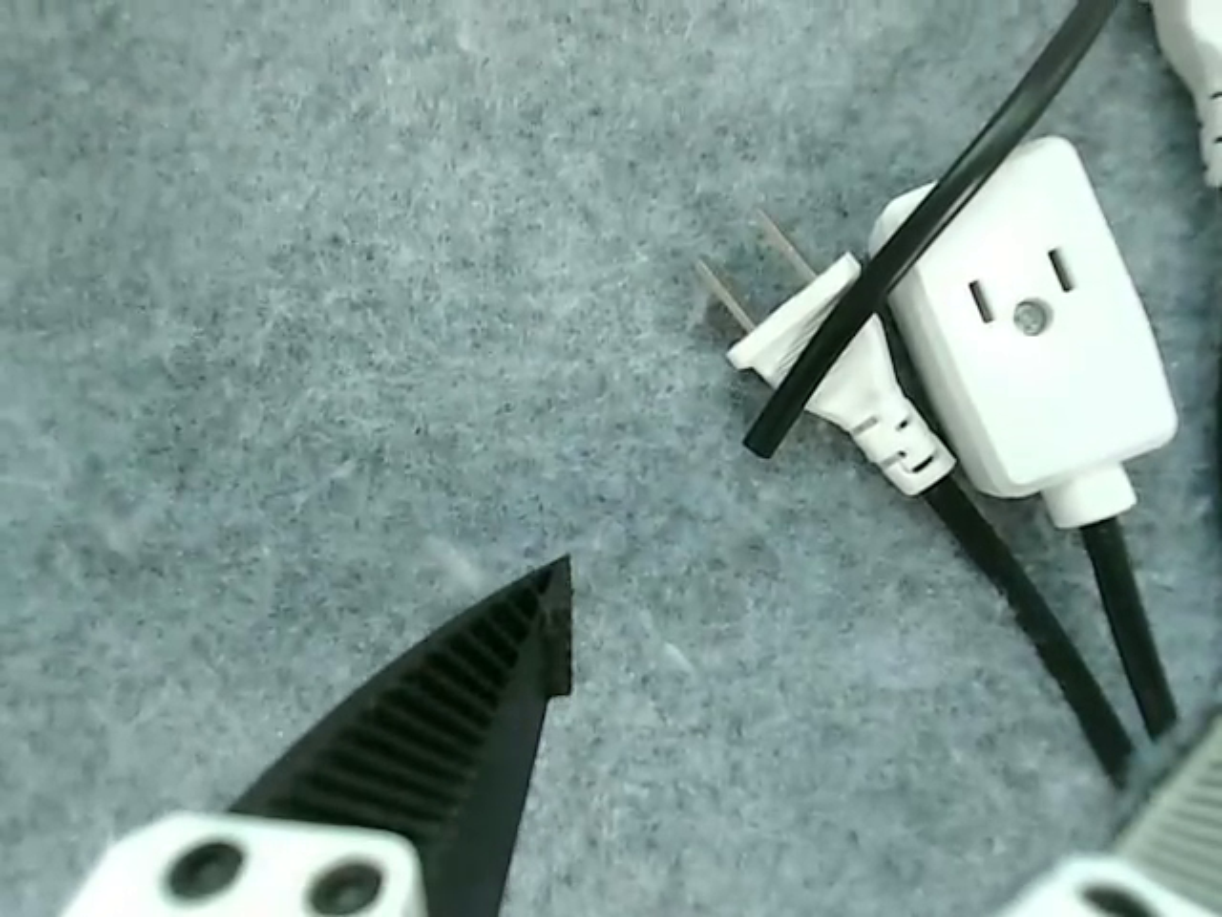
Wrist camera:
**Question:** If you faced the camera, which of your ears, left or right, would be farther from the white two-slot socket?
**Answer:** Right

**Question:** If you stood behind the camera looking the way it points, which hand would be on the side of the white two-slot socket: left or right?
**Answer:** Right

